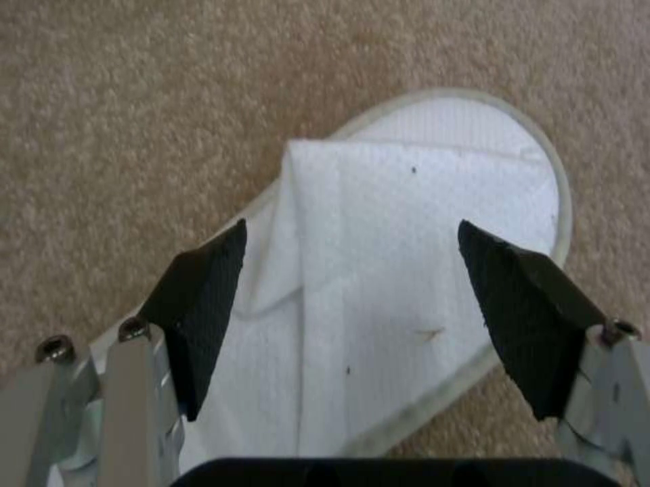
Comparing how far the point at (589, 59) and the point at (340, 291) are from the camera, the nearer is the point at (340, 291).
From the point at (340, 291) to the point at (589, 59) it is 19 cm.
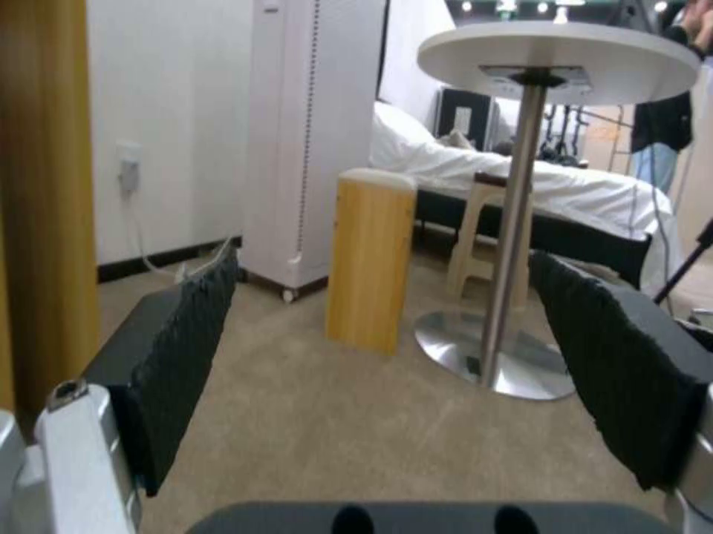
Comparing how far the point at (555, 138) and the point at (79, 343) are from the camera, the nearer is the point at (79, 343).
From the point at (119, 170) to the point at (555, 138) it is 379 cm.
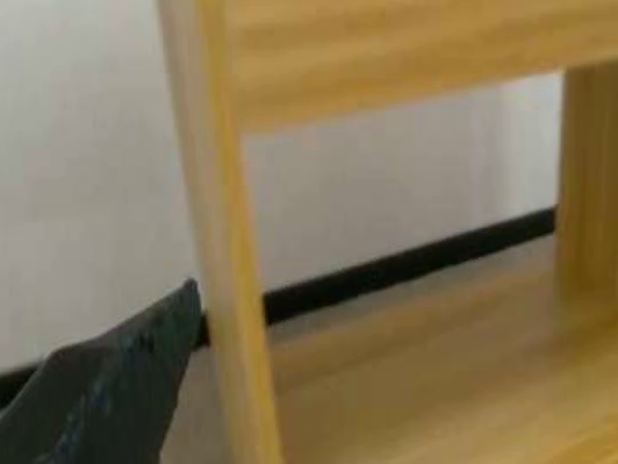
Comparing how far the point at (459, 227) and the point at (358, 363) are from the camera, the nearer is the point at (358, 363).
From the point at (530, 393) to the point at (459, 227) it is 48 cm.
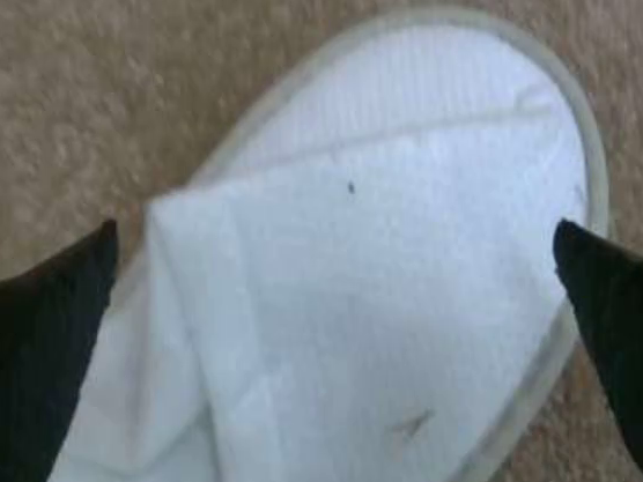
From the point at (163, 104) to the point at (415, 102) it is 9 cm.
